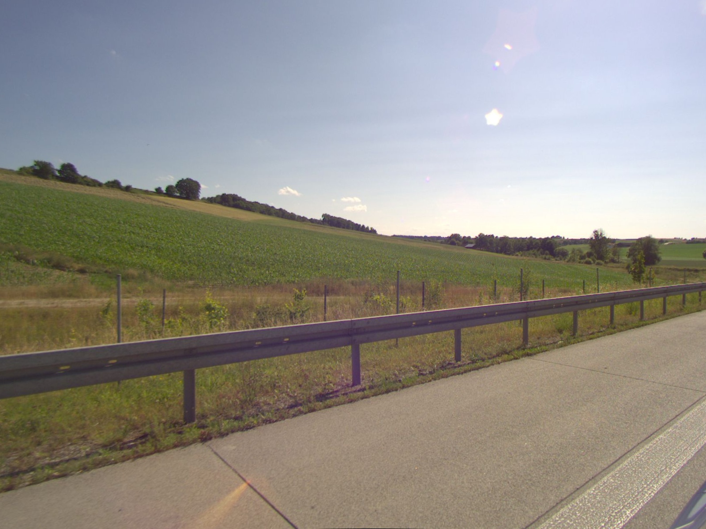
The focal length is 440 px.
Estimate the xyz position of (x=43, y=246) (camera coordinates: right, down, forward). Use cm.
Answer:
(-2454, -142, 3587)

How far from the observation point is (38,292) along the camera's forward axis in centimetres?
2225

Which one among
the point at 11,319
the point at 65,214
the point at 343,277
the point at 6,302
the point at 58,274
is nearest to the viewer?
the point at 11,319

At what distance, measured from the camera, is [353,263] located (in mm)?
54880

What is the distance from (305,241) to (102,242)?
3614 cm

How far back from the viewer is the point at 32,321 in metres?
17.6

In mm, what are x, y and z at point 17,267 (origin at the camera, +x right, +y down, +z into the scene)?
(-19196, 156, 26057)

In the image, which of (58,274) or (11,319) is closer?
(11,319)

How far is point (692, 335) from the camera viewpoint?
8416mm

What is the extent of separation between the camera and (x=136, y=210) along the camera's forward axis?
3109 inches

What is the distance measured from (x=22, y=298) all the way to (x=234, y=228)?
5675cm

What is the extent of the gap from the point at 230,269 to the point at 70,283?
531 inches

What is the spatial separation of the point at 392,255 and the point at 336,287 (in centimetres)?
4618

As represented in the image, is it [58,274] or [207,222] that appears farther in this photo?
[207,222]

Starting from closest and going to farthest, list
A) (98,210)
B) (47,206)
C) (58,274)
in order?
1. (58,274)
2. (47,206)
3. (98,210)

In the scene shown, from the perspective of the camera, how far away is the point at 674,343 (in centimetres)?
765

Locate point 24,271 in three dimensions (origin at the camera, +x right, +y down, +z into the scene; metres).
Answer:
(-20.14, 0.40, 27.87)

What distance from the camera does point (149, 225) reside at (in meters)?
60.8

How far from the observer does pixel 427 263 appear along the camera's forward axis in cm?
7381

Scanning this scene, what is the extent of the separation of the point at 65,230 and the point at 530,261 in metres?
45.3

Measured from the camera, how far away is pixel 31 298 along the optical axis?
21.6 m

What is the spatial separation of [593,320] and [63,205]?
7752 cm

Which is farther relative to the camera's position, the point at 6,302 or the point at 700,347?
the point at 6,302
